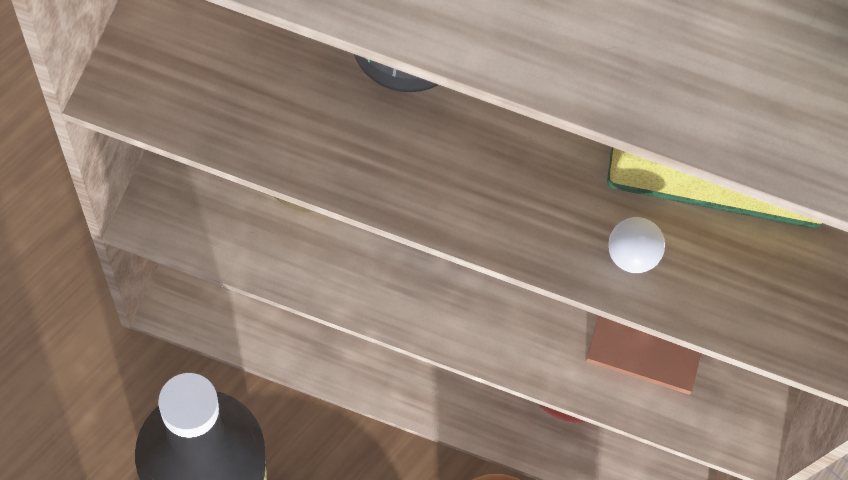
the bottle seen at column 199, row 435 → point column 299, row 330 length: 318 millimeters
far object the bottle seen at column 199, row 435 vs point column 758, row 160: the bottle seen at column 199, row 435
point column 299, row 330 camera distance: 1067 millimeters
